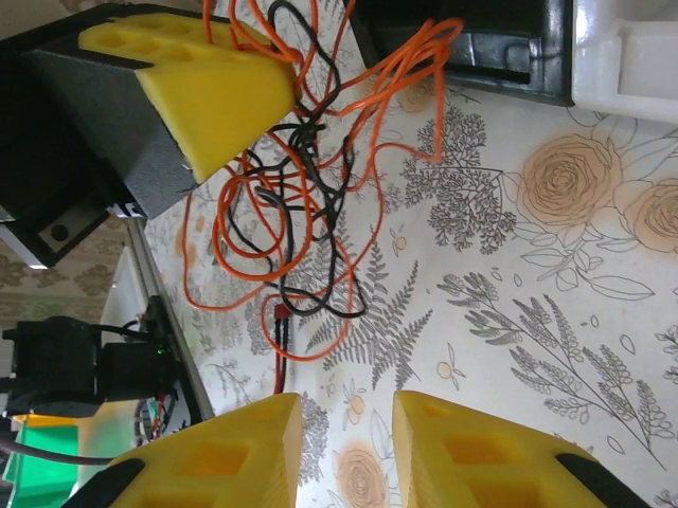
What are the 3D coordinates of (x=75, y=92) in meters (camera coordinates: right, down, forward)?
(-0.077, -0.047, 0.119)

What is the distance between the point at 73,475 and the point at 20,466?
0.243ft

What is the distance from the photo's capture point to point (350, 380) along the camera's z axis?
0.832 ft

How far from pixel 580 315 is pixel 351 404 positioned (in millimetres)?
141

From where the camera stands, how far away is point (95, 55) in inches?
4.43

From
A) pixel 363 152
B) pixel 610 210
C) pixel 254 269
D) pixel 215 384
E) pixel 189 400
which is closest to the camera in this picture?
pixel 610 210

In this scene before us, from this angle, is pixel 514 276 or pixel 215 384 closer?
pixel 514 276

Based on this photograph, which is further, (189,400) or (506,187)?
(189,400)

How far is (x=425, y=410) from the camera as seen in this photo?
8.0 cm

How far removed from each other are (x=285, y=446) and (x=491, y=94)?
194 millimetres

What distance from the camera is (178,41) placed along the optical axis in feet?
0.399

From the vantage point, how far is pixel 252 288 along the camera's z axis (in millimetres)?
354

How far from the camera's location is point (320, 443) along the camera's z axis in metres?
0.266

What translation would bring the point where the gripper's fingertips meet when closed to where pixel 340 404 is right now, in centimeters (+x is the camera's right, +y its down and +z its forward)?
(-0.2, 5.9, 16.4)

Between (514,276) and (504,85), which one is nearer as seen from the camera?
(504,85)

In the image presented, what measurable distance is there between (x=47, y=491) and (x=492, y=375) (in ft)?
2.328

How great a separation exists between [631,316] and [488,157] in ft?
0.308

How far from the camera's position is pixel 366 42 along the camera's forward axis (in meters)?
0.215

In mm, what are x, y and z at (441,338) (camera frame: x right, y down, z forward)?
(50, 43, 209)

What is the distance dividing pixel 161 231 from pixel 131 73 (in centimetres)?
48.2

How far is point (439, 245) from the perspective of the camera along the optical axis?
218 millimetres

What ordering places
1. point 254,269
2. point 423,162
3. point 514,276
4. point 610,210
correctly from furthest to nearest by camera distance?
point 254,269 > point 423,162 > point 514,276 > point 610,210

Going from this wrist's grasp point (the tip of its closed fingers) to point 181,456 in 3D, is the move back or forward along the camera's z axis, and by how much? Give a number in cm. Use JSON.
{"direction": "back", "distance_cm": 2.8}

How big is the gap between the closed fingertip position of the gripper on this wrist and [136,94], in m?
0.099

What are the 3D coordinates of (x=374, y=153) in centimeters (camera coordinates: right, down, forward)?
(2.0, -6.3, 26.1)

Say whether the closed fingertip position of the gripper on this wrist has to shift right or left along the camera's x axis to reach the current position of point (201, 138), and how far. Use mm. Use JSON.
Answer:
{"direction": "left", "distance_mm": 42}

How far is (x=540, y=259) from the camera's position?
17.7 cm
